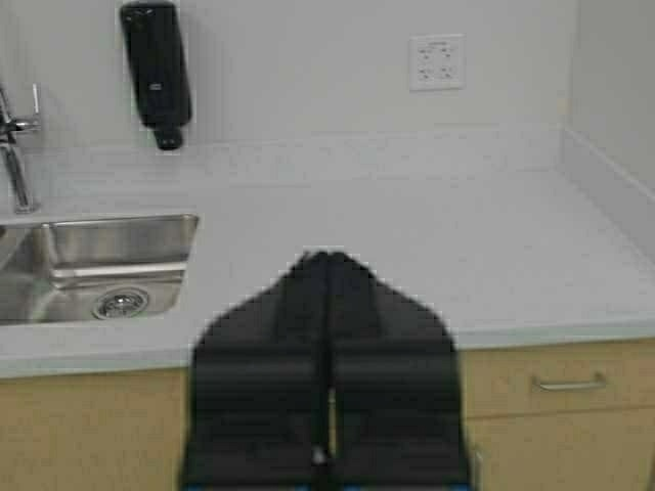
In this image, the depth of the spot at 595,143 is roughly 4.1 feet.
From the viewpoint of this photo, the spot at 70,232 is 4.2 feet away.
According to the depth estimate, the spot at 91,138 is 4.3 feet from the camera.
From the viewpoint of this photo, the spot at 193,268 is 3.6 feet away.
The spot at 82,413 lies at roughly 3.1 feet from the camera.
